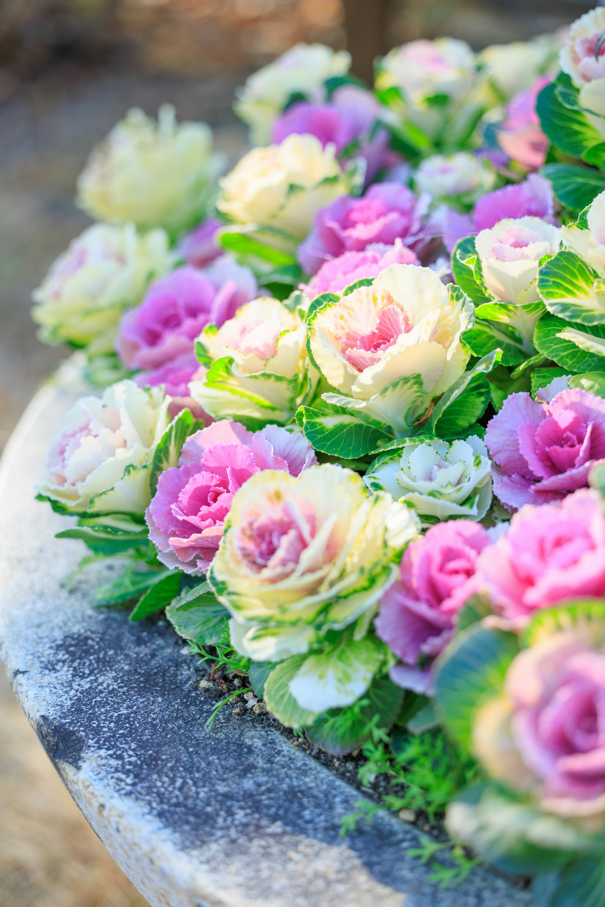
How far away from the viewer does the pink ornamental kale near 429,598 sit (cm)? 61.0
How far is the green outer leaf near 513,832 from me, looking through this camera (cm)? 52.1
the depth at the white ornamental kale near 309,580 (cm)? 60.1
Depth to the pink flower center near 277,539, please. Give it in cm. 61.5
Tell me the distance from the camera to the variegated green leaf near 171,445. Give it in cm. 78.7
